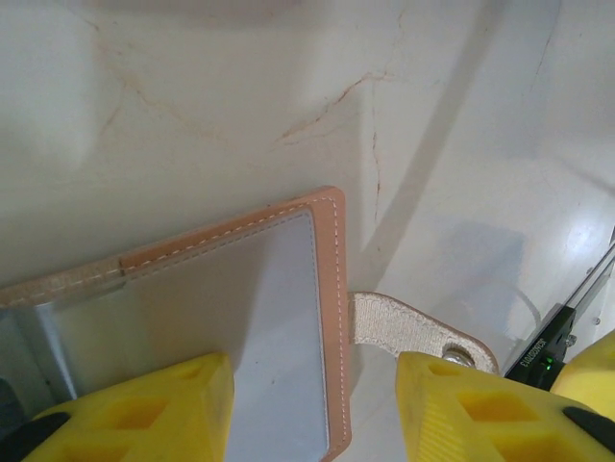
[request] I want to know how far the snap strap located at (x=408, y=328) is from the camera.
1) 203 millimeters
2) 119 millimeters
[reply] 2
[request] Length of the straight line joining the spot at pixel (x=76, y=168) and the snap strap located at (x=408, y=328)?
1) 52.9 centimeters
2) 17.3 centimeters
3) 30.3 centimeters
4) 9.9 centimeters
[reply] 4
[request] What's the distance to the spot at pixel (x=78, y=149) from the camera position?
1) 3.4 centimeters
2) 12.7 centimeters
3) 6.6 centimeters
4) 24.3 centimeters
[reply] 3
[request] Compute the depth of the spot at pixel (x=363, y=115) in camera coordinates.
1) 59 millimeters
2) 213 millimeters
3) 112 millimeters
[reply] 3
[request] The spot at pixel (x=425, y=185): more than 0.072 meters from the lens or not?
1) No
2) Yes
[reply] 2
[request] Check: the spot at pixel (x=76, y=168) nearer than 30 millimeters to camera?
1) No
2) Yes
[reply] 1
